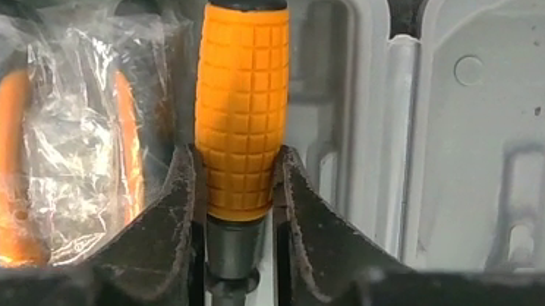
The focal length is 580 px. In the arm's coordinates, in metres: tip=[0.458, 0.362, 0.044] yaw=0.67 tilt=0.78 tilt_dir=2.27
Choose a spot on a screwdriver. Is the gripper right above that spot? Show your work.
Screwdriver: pixel (242, 92)
Spot straight below the gripper: (242, 162)
Offset right in the picture ≈ 0.001 m
Offset up in the picture ≈ 0.020 m
Picture right, in the arm's axes = (cos(yaw), sin(yaw)) = (cos(0.67), sin(0.67)) = (0.784, 0.621)
Picture up, in the arm's axes = (-sin(yaw), cos(yaw)) = (-0.621, 0.784)
Move = offset right × picture right + offset up × picture up = 0.001 × (0.784, 0.621) + 0.020 × (-0.621, 0.784) = (-0.012, 0.016) m
New position = tip + move = (0.458, 0.362) + (-0.012, 0.016) = (0.446, 0.378) m
Distance to move = √((-0.012)² + 0.016²) = 0.02000 m
Lined up (within 0.02 m)? 0.02000 ≥ 0.02, so no
